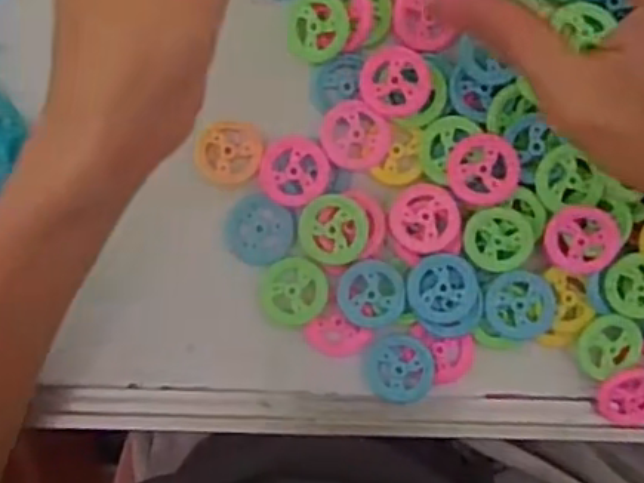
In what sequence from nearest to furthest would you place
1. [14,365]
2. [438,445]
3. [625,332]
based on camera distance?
1. [14,365]
2. [625,332]
3. [438,445]

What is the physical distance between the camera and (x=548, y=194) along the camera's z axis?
34.4cm

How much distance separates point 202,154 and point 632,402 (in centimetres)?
21.8

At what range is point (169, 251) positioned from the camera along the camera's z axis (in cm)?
45.3

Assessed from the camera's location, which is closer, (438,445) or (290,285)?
(290,285)

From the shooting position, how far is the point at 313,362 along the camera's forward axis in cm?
49.4

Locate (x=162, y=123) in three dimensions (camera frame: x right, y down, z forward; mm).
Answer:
(-50, -37, 270)

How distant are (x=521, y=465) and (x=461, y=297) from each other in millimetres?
185

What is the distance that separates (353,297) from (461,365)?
57mm

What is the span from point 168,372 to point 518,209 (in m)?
0.210

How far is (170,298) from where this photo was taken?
0.457 meters

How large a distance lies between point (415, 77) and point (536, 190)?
0.229 ft

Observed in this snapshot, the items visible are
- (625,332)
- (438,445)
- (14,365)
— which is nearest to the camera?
(14,365)

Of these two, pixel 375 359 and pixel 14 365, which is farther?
pixel 375 359

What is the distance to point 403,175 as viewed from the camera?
364mm

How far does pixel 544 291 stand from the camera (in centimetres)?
35.4

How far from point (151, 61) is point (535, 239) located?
18.1cm

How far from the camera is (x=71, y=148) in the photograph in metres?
0.259

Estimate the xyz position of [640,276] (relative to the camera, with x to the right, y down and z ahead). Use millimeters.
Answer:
(135, 15, 347)

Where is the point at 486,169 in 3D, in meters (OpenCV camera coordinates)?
(0.069, -0.030, 0.346)

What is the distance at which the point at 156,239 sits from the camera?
442 millimetres

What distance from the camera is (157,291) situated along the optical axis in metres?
0.454

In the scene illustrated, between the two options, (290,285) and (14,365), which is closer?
(14,365)
